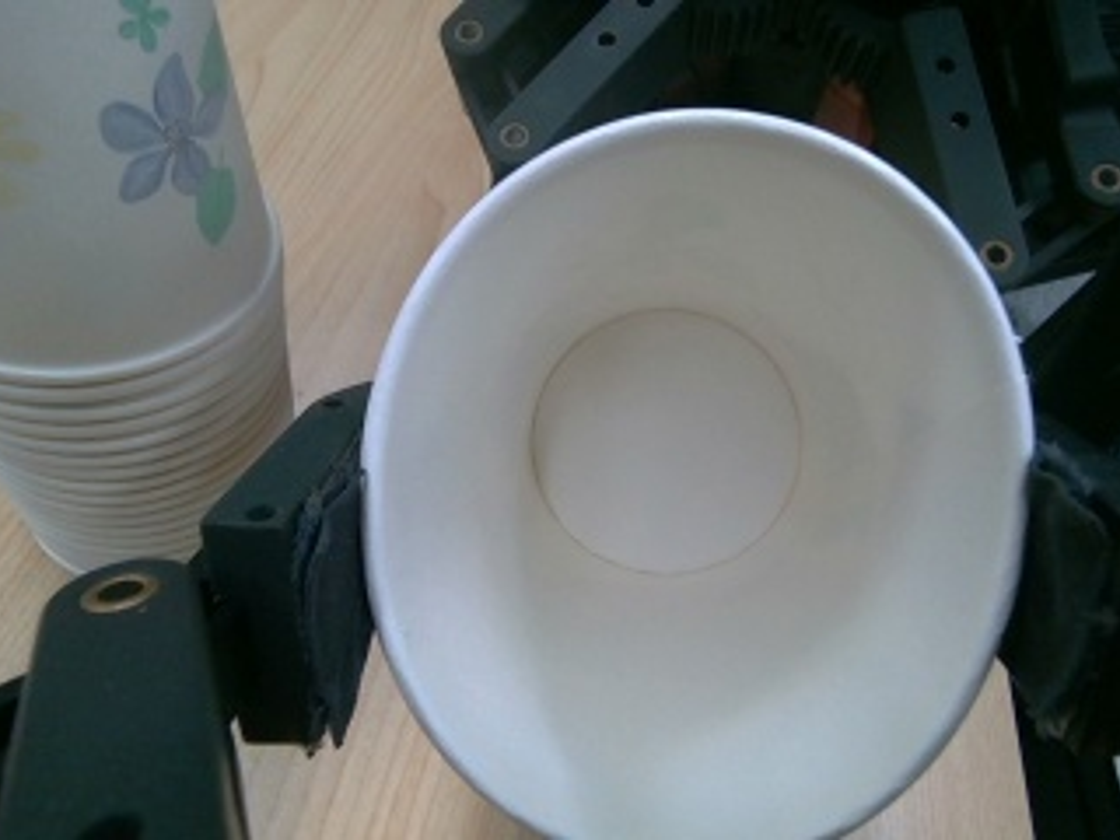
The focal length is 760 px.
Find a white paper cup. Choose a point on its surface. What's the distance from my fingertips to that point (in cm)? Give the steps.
Where the fingertips would meet: at (652, 433), depth ≈ 11.2 cm
White paper cup: at (701, 435), depth ≈ 13.7 cm
Forward = object depth - fingertip depth = 13.7 - 11.2 = 2.5 cm
Right of the fingertips ≈ 1.1 cm
Down from the fingertips ≈ 0.1 cm
Total distance = sqrt(forward^2 + right^2 + down^2) = sqrt(2.5^2 + 1.1^2 + 0.1^2) = 2.7 cm
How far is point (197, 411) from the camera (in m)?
0.159
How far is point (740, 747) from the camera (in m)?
0.089
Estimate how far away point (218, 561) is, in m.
0.068
